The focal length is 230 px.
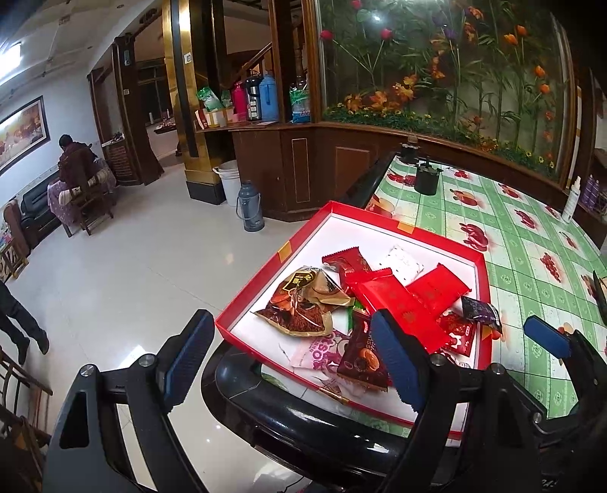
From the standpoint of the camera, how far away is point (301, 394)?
0.18m

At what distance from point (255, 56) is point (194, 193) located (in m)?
1.48

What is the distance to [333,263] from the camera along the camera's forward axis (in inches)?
10.21

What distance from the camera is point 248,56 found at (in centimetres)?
152.8

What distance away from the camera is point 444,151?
1.07 meters

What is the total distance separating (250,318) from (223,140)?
208.6cm

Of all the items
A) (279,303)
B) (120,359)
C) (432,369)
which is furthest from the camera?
(120,359)

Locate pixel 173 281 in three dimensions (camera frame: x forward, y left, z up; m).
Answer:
(1.370, 0.763, -0.210)

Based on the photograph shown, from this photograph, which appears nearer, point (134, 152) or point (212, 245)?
point (212, 245)

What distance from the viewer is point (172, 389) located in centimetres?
6.0

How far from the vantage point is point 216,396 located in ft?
0.60

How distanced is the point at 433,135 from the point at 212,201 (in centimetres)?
192.5

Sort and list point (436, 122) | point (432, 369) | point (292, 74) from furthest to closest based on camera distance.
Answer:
point (292, 74), point (436, 122), point (432, 369)

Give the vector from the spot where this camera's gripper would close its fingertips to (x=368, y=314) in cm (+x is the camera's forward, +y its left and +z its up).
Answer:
(6.9, -6.9, -2.4)

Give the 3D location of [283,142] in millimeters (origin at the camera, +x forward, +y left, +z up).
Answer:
(1402, 57, 690)

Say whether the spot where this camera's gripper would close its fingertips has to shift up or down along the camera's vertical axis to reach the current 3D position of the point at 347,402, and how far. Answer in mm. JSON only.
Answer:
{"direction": "down", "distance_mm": 78}

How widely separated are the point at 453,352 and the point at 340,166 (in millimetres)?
1468

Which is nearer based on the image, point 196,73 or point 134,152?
point 196,73

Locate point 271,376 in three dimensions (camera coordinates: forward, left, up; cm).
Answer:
(18.8, 1.9, -11.5)

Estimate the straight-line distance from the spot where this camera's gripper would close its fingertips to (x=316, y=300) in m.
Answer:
0.08

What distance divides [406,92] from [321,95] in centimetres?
55.3

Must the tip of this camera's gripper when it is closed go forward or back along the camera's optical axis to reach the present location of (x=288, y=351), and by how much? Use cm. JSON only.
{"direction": "forward", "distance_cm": 7.1}

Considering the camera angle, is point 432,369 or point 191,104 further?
point 191,104

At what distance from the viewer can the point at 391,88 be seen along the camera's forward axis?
1.05 m

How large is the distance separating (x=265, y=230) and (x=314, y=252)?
144.6 cm

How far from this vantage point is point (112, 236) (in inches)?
74.15

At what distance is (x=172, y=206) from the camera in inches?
87.60
